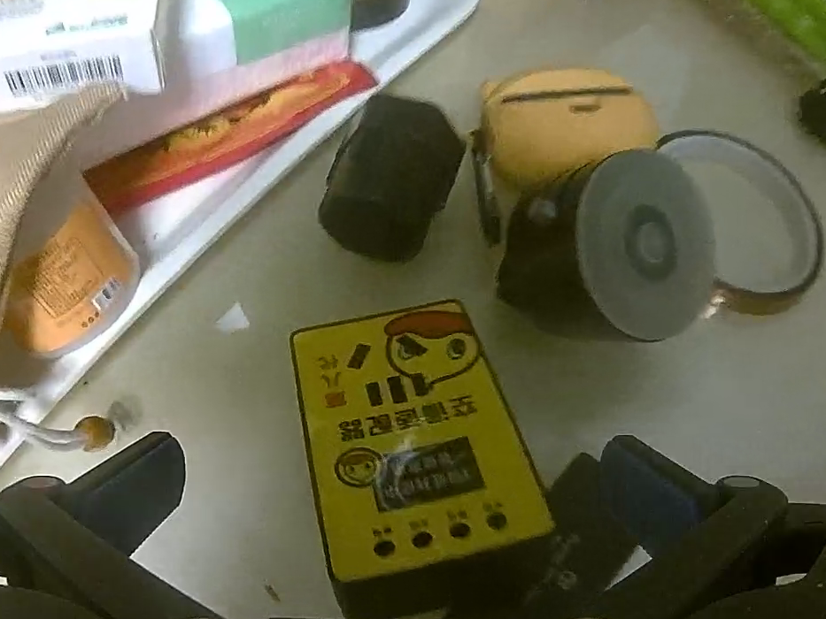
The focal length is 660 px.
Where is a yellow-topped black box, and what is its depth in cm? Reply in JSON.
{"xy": [413, 439], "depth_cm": 16.3}
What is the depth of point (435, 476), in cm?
15.4
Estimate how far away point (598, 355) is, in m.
0.220
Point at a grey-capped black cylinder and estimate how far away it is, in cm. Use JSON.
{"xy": [612, 258], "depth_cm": 18.0}
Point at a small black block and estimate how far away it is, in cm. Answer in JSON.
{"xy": [585, 563], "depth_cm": 16.8}
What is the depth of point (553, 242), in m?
0.186
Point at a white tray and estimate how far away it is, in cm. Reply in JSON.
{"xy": [435, 11], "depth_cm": 30.3}
